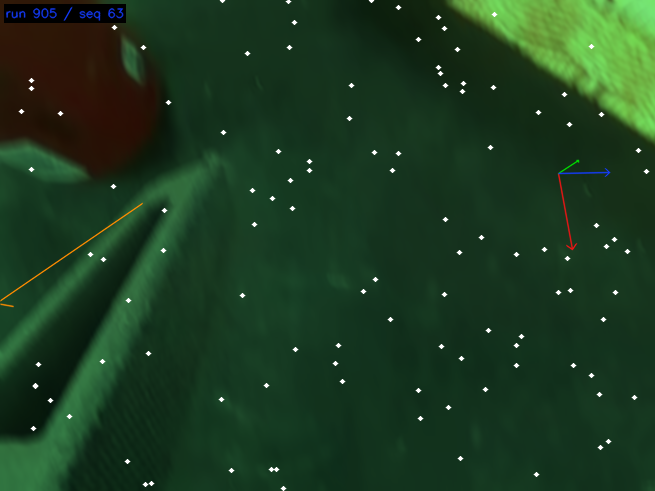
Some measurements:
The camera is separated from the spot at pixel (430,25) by 10 inches.
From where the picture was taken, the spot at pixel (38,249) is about 11 inches away.
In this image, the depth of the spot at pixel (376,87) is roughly 10 inches.
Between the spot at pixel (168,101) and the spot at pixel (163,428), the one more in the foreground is the spot at pixel (163,428).
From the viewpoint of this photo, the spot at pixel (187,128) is 11 inches away.
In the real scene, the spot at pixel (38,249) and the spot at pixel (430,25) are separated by 6 inches, point to point.
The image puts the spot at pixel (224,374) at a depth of 10 inches.
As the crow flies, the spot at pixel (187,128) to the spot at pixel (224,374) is 3 inches.
